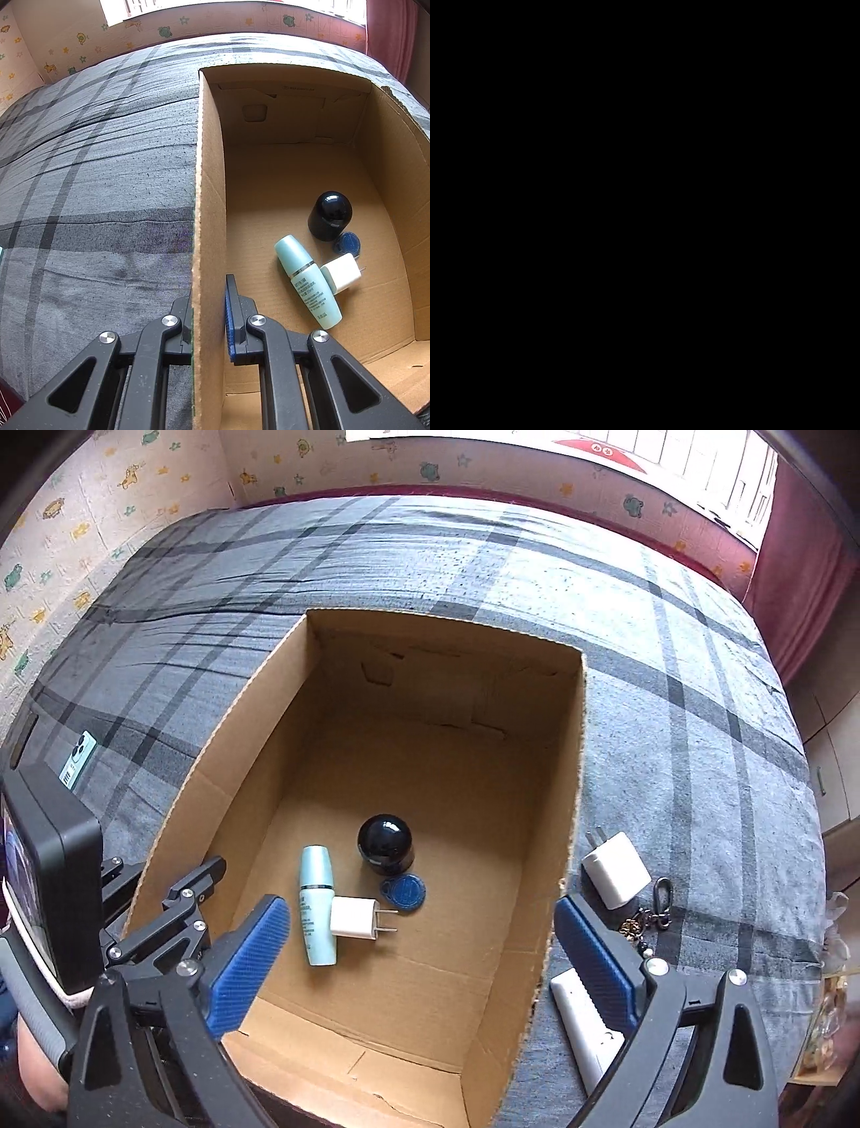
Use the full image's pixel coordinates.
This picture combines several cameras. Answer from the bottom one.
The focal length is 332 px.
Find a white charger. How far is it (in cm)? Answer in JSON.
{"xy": [352, 917], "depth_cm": 20.8}
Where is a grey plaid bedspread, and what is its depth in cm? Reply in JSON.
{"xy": [483, 564], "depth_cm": 42.4}
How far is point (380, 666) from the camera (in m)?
0.261
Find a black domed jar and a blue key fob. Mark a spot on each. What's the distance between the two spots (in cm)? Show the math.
Black domed jar: at (385, 843), depth: about 21.8 cm
Blue key fob: at (403, 890), depth: about 23.5 cm
Gap across the image: about 3.8 cm
Depth gap = 23.5 - 21.8 = 1.7 cm
Total distance = sqrt(gap across the image^2 + depth gap^2) = sqrt(3.8^2 + 1.7^2) = 4.2 cm
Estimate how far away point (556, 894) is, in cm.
14.3
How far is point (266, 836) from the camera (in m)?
0.261
